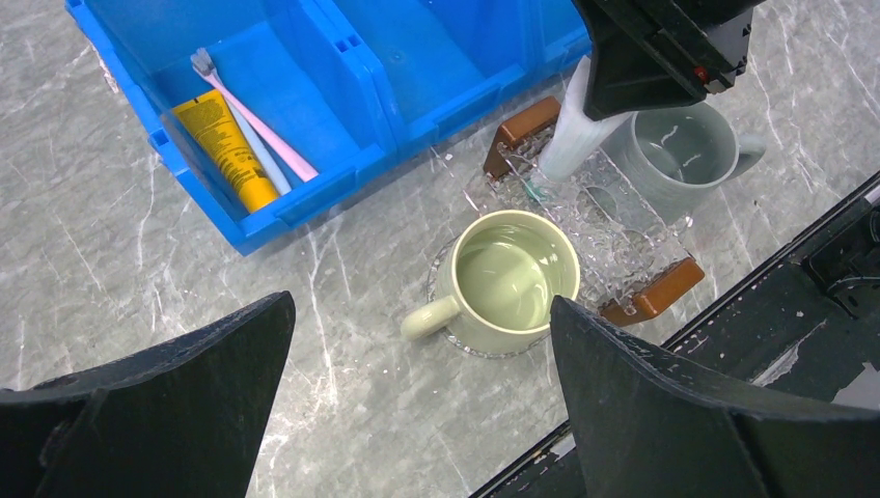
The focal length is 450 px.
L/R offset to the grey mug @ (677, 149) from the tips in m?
Right by 0.234 meters.
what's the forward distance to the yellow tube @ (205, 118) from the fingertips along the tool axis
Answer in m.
~0.269 meters.
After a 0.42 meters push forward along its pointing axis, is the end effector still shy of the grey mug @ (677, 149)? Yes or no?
No.
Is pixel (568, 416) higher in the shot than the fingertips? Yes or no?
No.
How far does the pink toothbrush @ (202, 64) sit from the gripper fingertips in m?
~0.391 meters.
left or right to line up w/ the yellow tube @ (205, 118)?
Left.
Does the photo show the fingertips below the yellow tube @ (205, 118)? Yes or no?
Yes.
